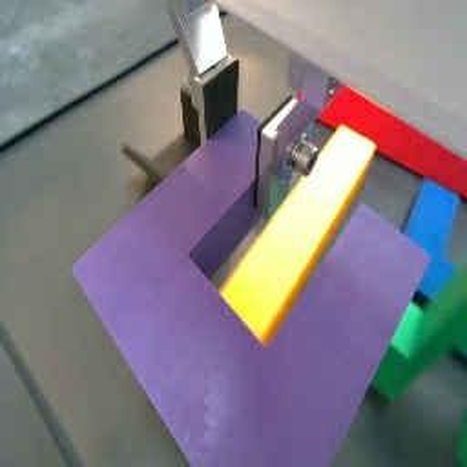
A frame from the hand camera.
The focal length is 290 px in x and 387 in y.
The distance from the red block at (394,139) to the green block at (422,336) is 8.0 in.
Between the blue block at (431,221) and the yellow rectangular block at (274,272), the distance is 5.8 in.
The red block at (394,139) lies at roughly 12.1 in from the camera.
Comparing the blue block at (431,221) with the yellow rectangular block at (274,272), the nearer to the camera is the yellow rectangular block.
